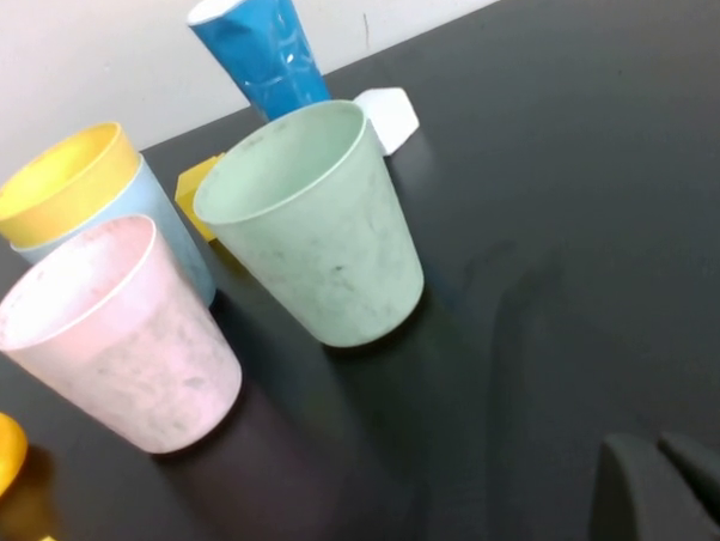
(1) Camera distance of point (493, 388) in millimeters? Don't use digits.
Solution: two hundred fifty-seven millimetres
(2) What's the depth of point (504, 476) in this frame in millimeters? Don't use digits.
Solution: two hundred twenty-nine millimetres
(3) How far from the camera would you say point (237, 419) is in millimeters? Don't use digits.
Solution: three hundred four millimetres
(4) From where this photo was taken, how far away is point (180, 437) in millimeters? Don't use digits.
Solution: three hundred millimetres
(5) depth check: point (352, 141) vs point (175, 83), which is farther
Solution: point (175, 83)
